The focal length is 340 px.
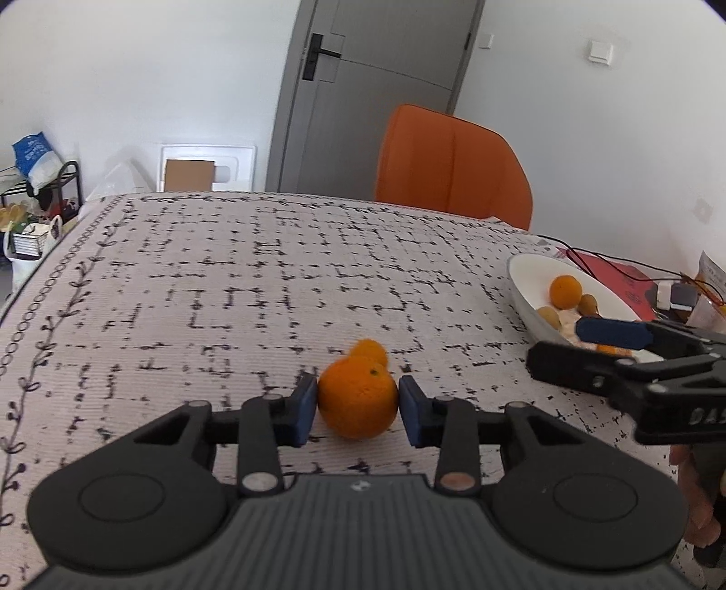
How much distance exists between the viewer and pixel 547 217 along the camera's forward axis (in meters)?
1.068

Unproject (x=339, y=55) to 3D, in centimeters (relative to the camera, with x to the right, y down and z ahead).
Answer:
(-9.5, -113.0, 124.0)

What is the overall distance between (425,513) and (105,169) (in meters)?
1.850

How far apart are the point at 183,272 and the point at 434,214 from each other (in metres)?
0.366

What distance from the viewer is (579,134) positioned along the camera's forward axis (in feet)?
2.863

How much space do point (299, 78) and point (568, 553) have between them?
165.4 cm

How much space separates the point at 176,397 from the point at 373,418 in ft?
0.343

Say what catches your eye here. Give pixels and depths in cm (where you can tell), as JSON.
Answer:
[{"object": "orange chair", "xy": [453, 164], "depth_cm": 77.0}, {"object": "plate", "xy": [521, 277]}, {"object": "patterned tablecloth", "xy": [272, 282], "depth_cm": 25.7}, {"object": "smaller orange", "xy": [369, 347]}]

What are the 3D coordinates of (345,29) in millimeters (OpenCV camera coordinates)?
(-67, -1246, 1164)

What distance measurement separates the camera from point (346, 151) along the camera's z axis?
154.9 centimetres

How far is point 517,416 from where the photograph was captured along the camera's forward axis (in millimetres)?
87

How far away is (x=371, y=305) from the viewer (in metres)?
0.259

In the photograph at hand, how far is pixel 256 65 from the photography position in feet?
3.873

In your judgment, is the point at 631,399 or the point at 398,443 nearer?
the point at 631,399

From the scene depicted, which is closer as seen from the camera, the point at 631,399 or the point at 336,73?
the point at 631,399

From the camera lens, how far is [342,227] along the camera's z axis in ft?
1.229

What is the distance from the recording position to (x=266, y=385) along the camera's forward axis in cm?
17.8

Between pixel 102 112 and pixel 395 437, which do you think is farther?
pixel 102 112
